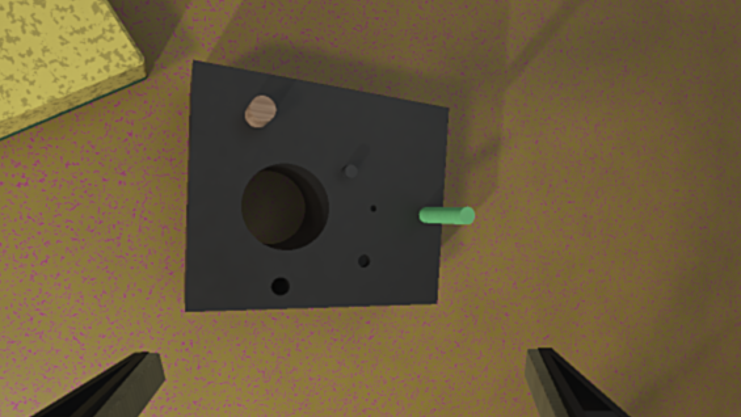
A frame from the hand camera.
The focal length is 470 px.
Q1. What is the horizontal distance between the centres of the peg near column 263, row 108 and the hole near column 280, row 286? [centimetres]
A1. 10

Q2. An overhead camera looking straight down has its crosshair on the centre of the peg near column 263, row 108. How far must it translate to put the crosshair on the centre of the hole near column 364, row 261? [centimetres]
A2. 10

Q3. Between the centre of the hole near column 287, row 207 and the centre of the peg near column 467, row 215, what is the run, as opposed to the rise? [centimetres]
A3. 9

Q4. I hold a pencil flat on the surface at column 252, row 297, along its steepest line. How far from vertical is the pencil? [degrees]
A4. 90

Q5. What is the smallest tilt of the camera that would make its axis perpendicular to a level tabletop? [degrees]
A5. 21

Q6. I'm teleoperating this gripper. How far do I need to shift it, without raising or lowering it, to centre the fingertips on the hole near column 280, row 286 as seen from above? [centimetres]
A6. 2

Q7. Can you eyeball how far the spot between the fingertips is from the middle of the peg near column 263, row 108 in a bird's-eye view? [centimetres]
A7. 9

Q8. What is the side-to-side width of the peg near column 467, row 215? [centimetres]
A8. 1

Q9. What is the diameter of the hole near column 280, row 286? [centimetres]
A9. 1

